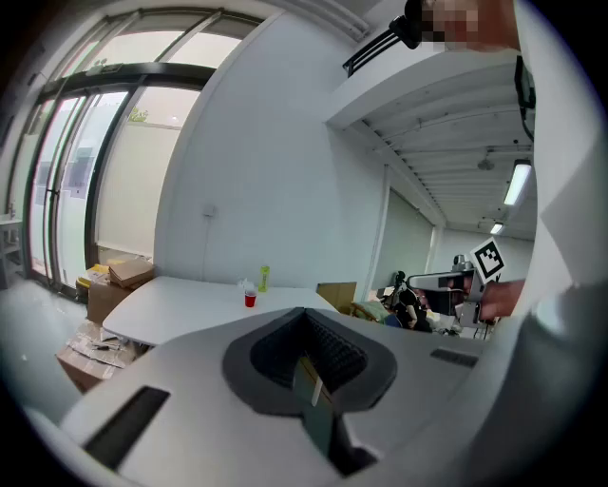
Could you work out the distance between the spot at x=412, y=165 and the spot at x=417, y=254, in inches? 90.4
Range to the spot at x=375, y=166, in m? 1.636
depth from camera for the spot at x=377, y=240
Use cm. 177.2
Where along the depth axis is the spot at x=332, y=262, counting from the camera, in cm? 144.1
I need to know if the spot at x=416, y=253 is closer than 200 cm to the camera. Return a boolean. False
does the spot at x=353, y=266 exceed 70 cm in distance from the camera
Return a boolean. True
